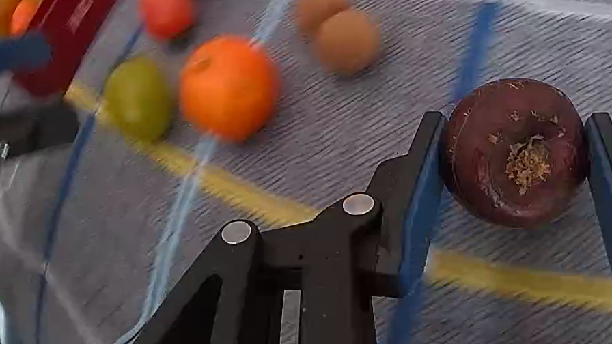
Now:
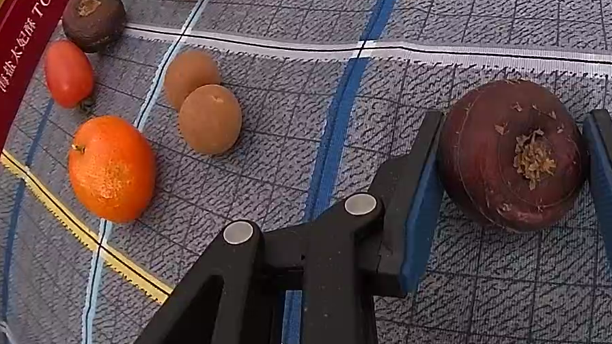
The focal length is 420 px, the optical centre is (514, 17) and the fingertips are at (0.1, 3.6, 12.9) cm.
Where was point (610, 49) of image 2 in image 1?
out of view
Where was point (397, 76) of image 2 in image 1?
[524, 17]
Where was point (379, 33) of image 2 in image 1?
out of view
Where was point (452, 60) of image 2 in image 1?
[569, 8]
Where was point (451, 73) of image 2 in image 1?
[570, 19]
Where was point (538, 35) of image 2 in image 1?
out of view
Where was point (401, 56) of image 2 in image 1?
[526, 1]
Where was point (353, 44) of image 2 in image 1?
out of view
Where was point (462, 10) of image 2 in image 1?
out of view
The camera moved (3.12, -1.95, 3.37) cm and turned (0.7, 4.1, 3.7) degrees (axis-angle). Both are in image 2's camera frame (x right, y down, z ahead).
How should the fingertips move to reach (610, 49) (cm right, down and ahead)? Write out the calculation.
Match in image 1: out of view, so can't triangulate
Depth ~ 14.7 cm
Right of the camera = (x - centre x) * depth / focal length = (610 - 514) * 14.7 / 420 = 3.4 cm
Down from the camera = (y - centre y) * depth / focal length = (49 - 17) * 14.7 / 420 = 1.1 cm
Offset = (right, down, depth) - fingertips = (3.4, 1.1, 14.7) - (0.1, 3.6, 12.9) = (3.3, -2.5, 1.8) cm
Between the fingers? no
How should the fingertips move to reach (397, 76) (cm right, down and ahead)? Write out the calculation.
Match in image 1: (524, 17)
Lens distortion: small
Without the rotation = (524, 17) rotated by (-0.7, -4.1, -3.7) degrees = (494, 22)
Disparity in x = 494 - 397 = 97 px
Pixels from centre = 494 - 514 = -20 px
Depth = (focal length * move right - pixels from centre * move ahead) / disparity = (420 * 3.12 - (-20) * 3.37) / 97 = (1310.4 - (-67.4)) / 97 = 1377.8 / 97 = 14.2 cm
Right of the camera ~ -4.1 cm
Down from the camera ~ 2.1 cm
Offset = (right, down, depth) - fingertips = (-4.1, 2.1, 14.2) - (0.1, 3.6, 12.9) = (-4.2, -1.5, 1.3) cm
Between the fingers? no
